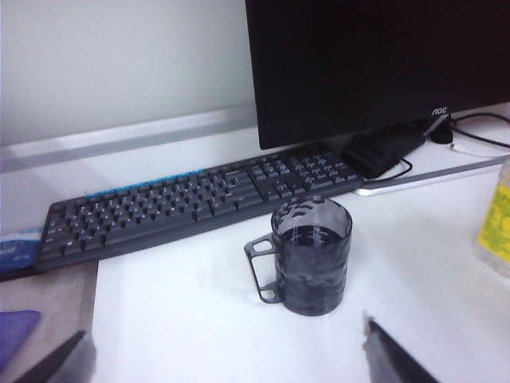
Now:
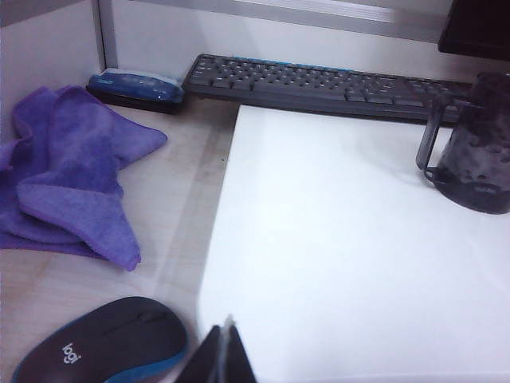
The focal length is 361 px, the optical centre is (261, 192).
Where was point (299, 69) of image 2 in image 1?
[151, 192]
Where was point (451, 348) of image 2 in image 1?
out of view
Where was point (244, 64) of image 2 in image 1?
[95, 205]
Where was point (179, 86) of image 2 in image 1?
[42, 239]
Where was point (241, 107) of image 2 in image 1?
[100, 263]
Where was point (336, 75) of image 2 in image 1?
[186, 186]
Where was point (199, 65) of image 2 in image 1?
[50, 228]
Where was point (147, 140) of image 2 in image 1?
[18, 330]
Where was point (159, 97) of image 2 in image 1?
[22, 266]
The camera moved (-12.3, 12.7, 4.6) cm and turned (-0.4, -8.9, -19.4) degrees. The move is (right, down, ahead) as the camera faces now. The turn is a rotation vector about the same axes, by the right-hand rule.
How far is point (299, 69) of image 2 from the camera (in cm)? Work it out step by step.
Same point in image 1: (151, 192)
Lens distortion: small
Corrected for the turn = (151, 192) rotated by (0.4, 8.9, 19.4) degrees = (215, 163)
Disparity in y = 163 - 69 = 94 px
Pixels from centre = 163 - 192 = -29 px
Depth = (focal length * move down - pixels from centre * move ahead) / disparity = (361 * 12.7 - (-29) * 4.6) / 94 = (4584.7 - (-133.4)) / 94 = 4718.1 / 94 = 50.2 cm
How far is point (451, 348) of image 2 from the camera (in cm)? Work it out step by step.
Same point in image 1: out of view, so can't triangulate
Depth ~ 20.0 cm
